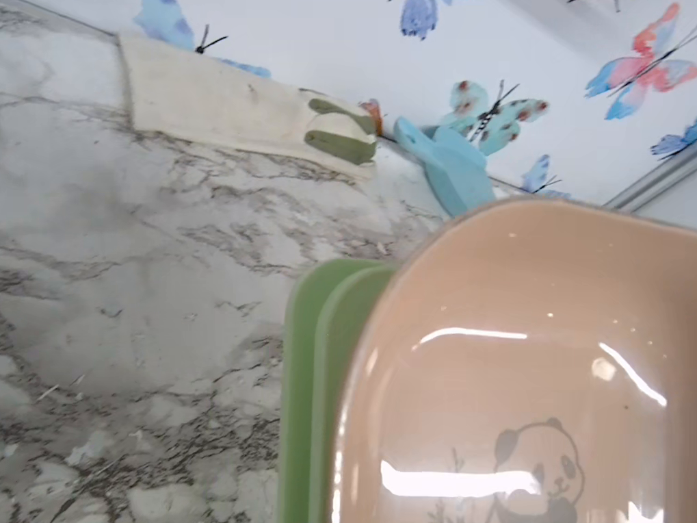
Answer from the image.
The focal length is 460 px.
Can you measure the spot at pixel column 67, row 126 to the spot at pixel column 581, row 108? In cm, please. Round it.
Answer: 60 centimetres.
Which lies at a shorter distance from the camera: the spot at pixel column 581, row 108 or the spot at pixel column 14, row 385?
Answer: The spot at pixel column 14, row 385.
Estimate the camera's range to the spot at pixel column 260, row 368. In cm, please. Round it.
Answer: 31 centimetres.
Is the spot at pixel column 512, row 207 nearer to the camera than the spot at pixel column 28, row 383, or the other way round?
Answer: The spot at pixel column 512, row 207.
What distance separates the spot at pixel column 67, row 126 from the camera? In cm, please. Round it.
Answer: 31 centimetres.
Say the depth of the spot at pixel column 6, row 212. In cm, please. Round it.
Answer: 26 centimetres.
